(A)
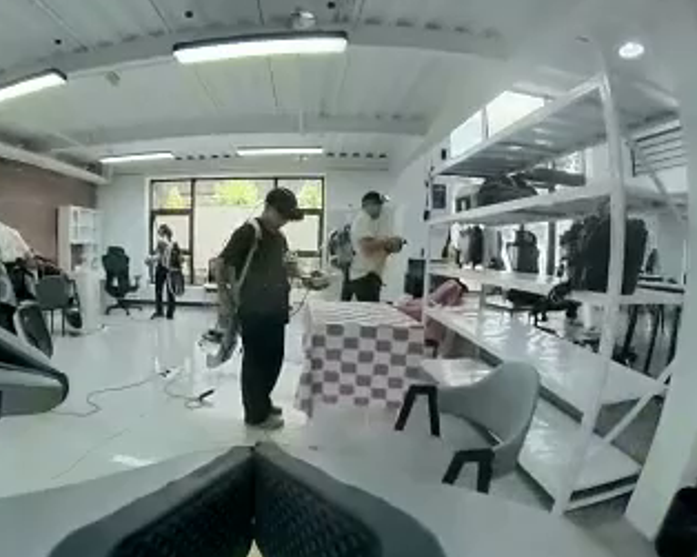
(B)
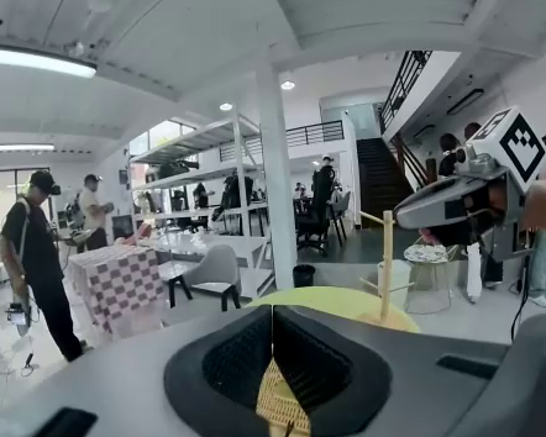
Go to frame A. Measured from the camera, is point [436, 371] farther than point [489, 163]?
yes

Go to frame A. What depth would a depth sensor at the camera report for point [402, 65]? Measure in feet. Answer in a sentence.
Point [402, 65] is at a depth of 9.3 feet.

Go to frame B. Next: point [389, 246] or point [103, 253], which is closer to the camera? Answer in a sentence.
Comparing how far point [389, 246] and point [103, 253] are from the camera, the nearer is point [389, 246].

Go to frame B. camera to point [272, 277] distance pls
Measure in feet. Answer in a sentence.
The distance from the camera to point [272, 277] is 7.3 feet.

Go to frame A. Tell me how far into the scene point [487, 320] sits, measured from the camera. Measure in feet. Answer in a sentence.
The camera's distance to point [487, 320] comes out to 8.8 feet.

